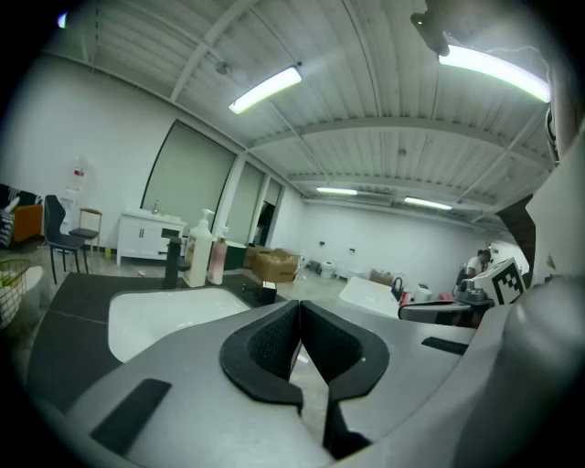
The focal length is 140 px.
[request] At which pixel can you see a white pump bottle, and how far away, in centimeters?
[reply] (x=199, y=249), 45 cm
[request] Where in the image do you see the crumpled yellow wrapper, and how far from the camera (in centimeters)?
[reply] This image doesn't seem to have a crumpled yellow wrapper in it.
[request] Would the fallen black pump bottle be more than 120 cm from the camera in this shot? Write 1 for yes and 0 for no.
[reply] The camera can't see the fallen black pump bottle from here.
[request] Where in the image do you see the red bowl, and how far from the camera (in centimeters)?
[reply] I don't see a red bowl.
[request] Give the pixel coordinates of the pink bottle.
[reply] (x=218, y=256)
